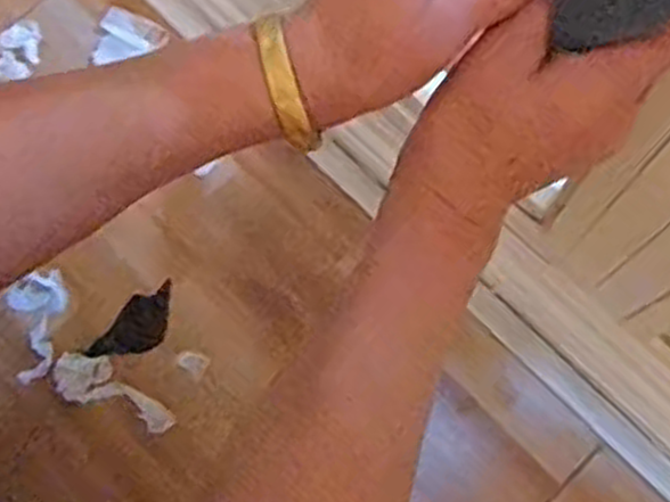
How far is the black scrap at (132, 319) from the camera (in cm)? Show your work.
Endpoints: (167, 279), (98, 357)
Actual size ≈ 8.4 cm
Size in pixels = √((167 - 98)² + (357 - 279)²) = 104 px
Focal length ≈ 880 px
Distance = focal length · actual size / size in pixels = 880 · 8.4 / 104 = 71.1 cm
